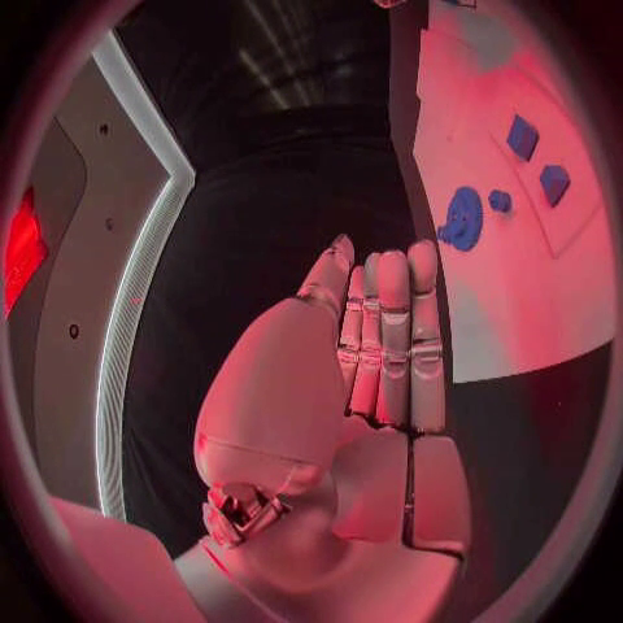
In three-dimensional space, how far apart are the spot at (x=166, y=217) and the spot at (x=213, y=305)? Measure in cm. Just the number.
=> 98.8
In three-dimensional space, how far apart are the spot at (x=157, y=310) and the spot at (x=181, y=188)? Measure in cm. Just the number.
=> 92.7
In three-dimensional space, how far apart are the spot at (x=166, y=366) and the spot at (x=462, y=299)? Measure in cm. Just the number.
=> 114.4
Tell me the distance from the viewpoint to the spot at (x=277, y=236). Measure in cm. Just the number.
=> 78.8
